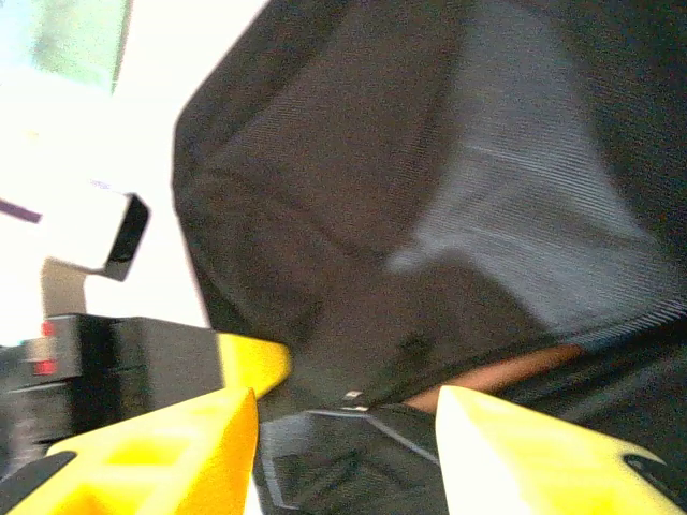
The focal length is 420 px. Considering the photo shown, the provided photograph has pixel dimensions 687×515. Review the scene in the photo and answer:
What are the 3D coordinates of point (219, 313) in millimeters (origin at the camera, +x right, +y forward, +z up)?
(-69, 240, -33)

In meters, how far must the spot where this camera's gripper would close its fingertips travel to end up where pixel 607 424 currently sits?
0.105

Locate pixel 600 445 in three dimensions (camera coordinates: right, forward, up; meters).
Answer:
(0.041, 0.066, -0.030)

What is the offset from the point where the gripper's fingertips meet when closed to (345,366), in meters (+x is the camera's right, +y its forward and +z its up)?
(0.001, 0.107, -0.019)

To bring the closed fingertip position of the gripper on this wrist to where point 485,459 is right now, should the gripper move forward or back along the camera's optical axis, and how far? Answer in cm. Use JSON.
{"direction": "back", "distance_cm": 2.9}

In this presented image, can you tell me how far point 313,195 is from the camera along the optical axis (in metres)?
0.215

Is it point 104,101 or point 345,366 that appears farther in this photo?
point 104,101

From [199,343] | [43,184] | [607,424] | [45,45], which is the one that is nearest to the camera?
[607,424]

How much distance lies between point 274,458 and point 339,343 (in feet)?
0.201

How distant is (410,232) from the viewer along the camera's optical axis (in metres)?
0.191

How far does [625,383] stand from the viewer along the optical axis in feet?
0.464

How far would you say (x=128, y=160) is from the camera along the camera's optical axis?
46.0 centimetres

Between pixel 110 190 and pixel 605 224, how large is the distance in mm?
205

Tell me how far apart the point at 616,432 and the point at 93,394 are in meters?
0.194

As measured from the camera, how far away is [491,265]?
0.553ft

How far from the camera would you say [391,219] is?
0.197 m

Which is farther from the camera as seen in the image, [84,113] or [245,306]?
[84,113]

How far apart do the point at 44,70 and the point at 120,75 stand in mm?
77

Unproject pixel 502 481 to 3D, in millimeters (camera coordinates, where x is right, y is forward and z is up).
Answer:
(23, 58, -32)

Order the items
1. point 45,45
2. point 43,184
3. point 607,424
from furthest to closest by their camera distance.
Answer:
point 43,184
point 45,45
point 607,424

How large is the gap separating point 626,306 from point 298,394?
0.144m

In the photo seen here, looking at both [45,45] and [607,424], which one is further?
[45,45]

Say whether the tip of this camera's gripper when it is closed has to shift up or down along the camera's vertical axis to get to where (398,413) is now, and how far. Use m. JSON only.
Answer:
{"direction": "down", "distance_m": 0.035}

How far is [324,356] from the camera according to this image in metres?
0.208

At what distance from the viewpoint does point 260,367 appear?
19.8 centimetres

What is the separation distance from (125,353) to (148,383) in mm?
17

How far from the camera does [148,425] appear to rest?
7.3 cm
